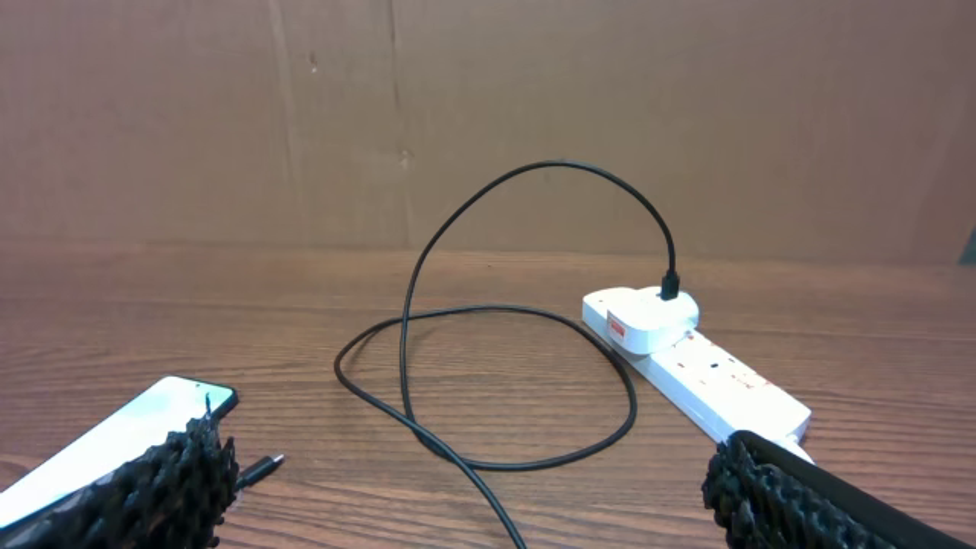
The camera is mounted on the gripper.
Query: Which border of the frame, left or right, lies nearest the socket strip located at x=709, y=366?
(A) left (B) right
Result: (B) right
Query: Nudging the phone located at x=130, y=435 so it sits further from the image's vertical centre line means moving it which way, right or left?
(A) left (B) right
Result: (A) left
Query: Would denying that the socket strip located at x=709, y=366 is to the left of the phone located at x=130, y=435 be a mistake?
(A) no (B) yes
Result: (A) no
